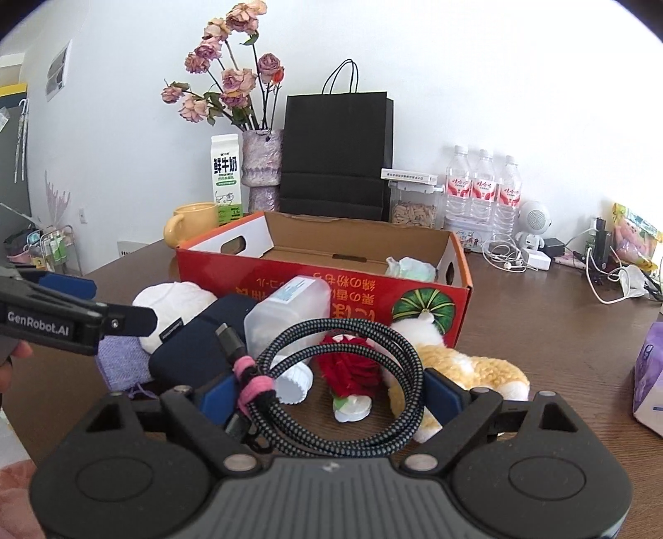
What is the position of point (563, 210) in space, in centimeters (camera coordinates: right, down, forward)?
(58.5, -22.4, 59.4)

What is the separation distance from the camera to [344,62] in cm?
58.3

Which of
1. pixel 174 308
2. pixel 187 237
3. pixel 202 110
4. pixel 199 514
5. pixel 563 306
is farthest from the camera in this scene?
pixel 202 110

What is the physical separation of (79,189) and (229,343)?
1.798m

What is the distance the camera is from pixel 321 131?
2.078 ft

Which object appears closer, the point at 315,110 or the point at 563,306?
the point at 563,306

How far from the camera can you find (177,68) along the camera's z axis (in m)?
0.754

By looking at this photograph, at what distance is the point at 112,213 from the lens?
1.139 m

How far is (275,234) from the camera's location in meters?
0.539

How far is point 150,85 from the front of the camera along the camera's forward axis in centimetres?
81.1

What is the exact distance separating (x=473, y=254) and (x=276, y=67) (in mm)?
585

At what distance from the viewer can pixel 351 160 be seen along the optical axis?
2.086 feet

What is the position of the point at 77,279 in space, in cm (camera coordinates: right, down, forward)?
(-21.4, -1.7, 19.3)

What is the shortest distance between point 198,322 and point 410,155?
0.654m

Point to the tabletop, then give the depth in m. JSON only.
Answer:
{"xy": [551, 331], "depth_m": 0.326}

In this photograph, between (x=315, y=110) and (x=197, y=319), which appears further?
(x=315, y=110)

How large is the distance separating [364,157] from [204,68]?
1.595ft

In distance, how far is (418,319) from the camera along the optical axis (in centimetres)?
26.0

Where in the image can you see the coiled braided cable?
(410, 373)
